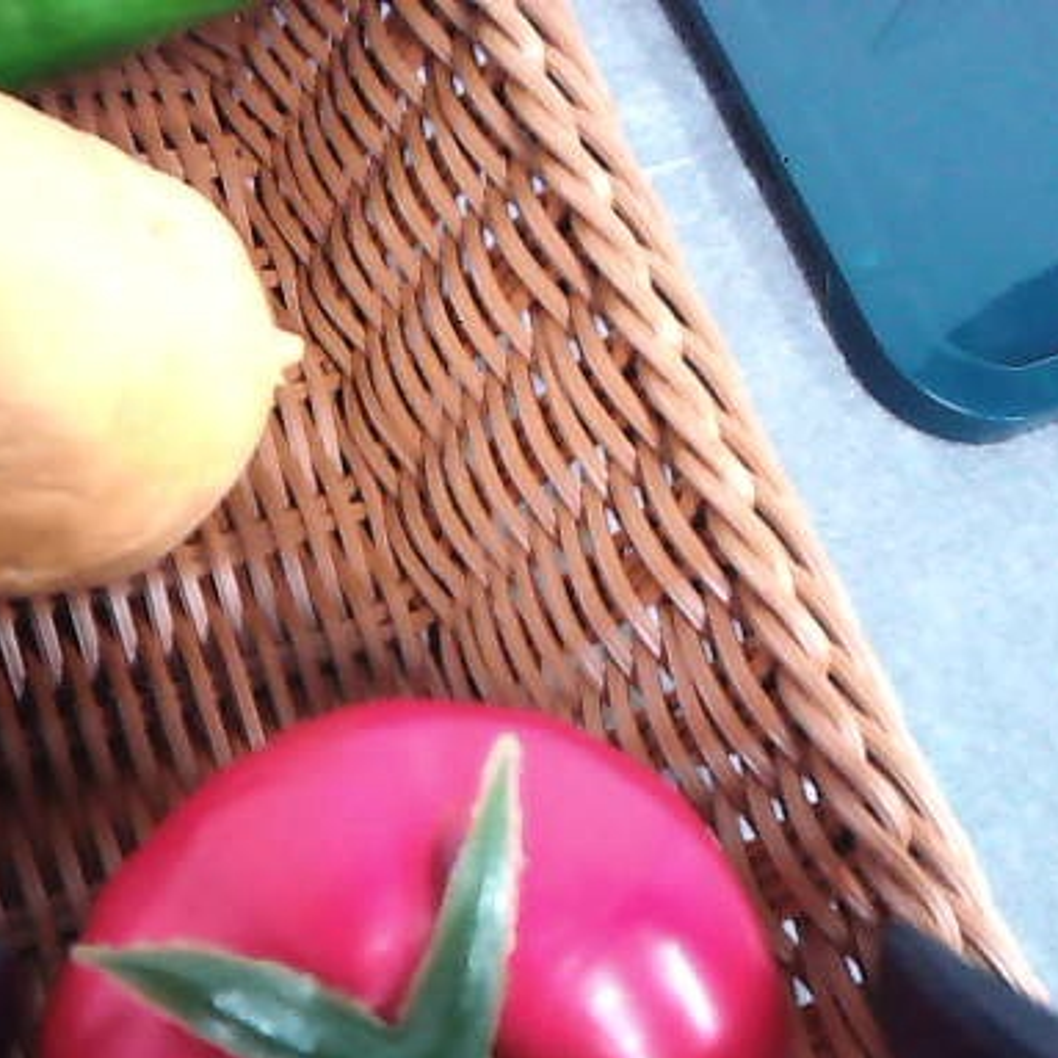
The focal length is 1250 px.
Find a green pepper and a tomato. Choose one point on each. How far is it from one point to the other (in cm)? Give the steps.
Green pepper: pixel (4, 42), depth ≈ 16.7 cm
Tomato: pixel (324, 857), depth ≈ 11.3 cm
Gap in the image plane ≈ 11.1 cm
Depth gap = 16.7 - 11.3 = 5.4 cm
Straight-line distance = sqrt(gap in the image plane^2 + depth gap^2) = sqrt(11.1^2 + 5.4^2) = 12.3 cm
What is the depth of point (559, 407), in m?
0.16
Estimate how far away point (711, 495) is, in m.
0.15
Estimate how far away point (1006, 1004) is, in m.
0.10
